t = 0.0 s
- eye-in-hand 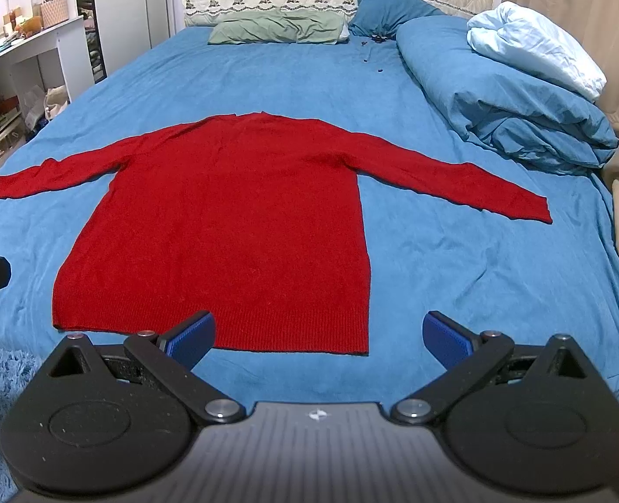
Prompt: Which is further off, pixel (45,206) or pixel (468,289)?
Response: pixel (45,206)

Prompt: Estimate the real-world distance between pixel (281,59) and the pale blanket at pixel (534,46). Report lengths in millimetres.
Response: 835 mm

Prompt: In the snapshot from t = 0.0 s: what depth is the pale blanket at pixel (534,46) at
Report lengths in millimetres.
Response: 478 mm

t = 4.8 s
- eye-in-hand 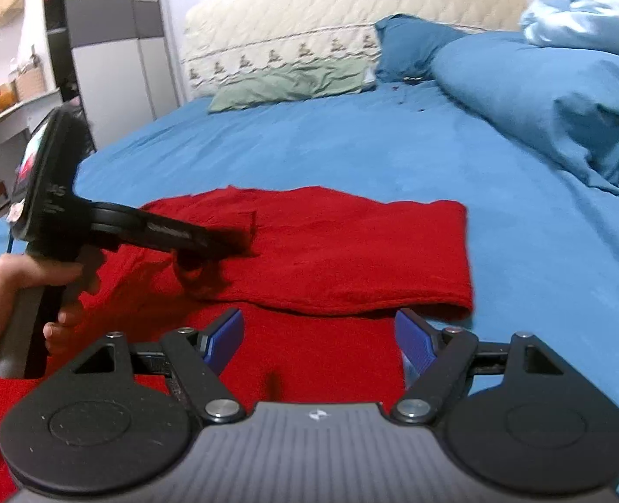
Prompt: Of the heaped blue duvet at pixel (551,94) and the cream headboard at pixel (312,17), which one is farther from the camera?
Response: the cream headboard

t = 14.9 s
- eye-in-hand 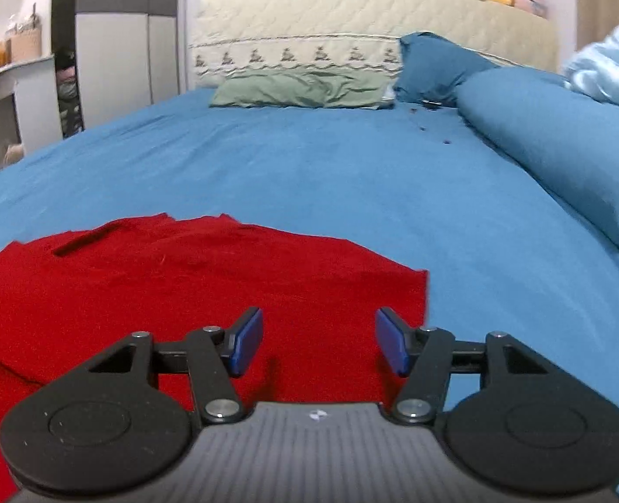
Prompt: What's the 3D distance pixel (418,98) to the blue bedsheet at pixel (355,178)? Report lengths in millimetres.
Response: 879 mm

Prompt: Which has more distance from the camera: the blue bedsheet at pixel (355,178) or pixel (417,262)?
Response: the blue bedsheet at pixel (355,178)

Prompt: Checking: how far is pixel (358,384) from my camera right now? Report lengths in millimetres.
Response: 135 mm

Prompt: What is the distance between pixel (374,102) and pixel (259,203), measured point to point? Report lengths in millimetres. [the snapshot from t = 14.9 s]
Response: 733 mm

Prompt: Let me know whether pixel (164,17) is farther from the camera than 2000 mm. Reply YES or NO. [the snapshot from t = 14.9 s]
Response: NO

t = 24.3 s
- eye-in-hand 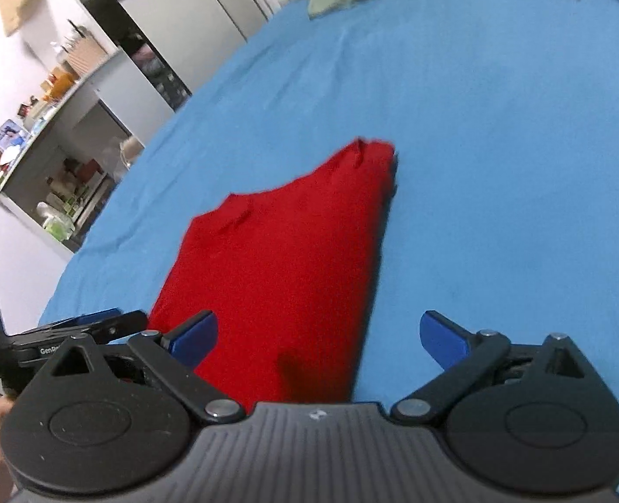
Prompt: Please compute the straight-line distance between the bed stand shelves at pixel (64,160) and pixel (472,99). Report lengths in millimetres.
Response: 1420 mm

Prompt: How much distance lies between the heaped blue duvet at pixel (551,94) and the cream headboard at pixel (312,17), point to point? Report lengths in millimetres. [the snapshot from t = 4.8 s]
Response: 1313 mm

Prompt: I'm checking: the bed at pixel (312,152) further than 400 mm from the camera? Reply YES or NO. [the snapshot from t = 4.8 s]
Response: YES

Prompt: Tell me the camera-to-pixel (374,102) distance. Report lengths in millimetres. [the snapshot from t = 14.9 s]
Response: 891 mm

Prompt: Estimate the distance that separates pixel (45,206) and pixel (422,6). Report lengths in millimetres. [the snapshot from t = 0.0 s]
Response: 1703 mm

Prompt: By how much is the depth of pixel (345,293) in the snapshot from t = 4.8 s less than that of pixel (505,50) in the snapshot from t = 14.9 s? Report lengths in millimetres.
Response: 784 mm

